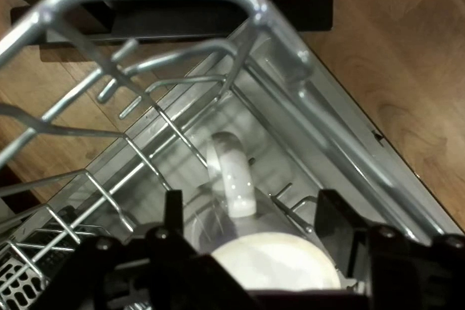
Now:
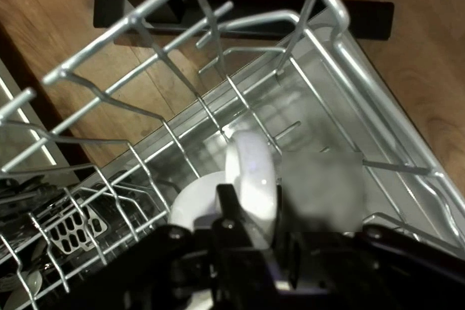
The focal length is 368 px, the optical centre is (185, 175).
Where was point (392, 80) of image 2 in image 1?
[339, 70]
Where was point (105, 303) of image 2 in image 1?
on the gripper
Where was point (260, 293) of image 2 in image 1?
on the gripper
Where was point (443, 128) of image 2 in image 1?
[395, 113]
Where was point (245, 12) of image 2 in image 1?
[180, 15]
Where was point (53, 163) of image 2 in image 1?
out of view
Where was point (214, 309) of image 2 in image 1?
on the gripper
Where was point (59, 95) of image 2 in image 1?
out of view
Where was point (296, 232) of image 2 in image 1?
on the gripper
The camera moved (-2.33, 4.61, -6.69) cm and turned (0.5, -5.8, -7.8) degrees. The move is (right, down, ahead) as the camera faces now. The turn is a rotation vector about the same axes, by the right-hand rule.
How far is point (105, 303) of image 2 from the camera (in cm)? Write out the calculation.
Match in image 1: it moves with the camera, so can't triangulate
Depth ≈ 9.1 cm
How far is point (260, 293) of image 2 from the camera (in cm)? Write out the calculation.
Match in image 1: it moves with the camera, so can't triangulate
Depth ≈ 8.8 cm
